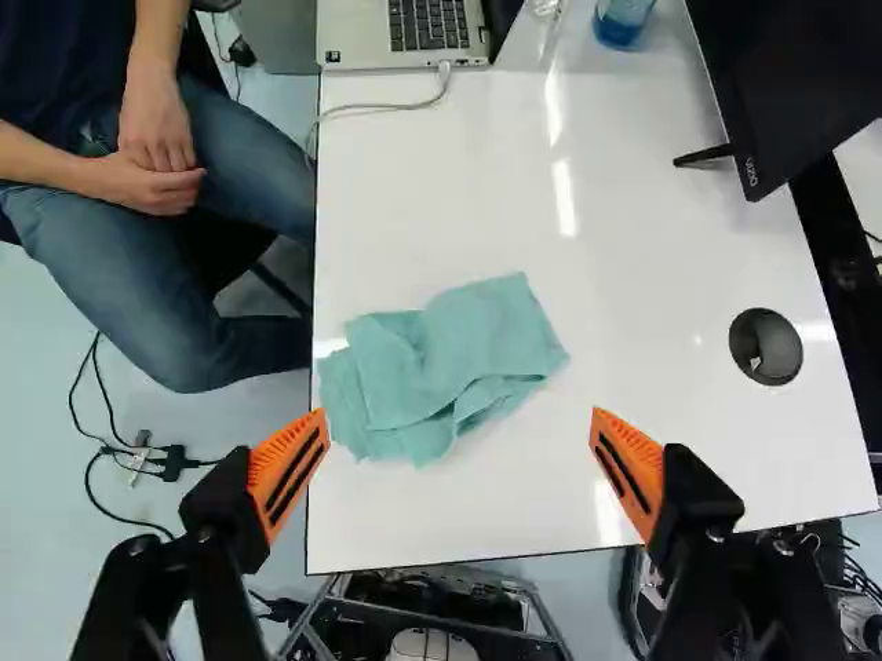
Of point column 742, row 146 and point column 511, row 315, point column 742, row 146 is higher.
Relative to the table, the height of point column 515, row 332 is 21 mm.
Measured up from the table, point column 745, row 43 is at 94 mm.
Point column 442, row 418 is 25 mm above the table.
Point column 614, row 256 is 0 mm above the table.
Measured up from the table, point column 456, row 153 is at 0 mm.
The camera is 343 mm above the table.
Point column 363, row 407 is 21 mm above the table.
